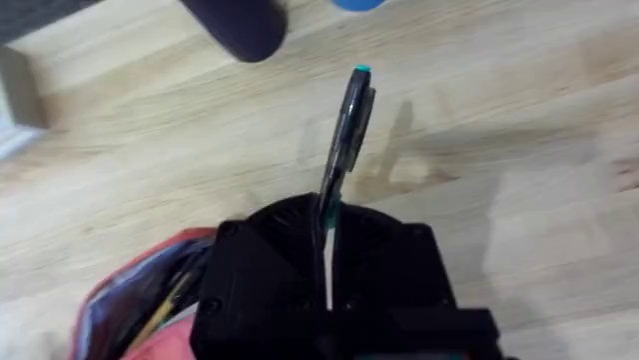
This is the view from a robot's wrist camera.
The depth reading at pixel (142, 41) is 17 inches.
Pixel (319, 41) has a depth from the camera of 15 inches.
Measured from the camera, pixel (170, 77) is 16 inches away.
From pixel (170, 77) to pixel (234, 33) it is 5 inches.
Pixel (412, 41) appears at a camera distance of 14 inches.
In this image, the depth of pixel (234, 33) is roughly 13 inches.
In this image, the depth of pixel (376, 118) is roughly 14 inches.
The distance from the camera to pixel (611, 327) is 12 inches.
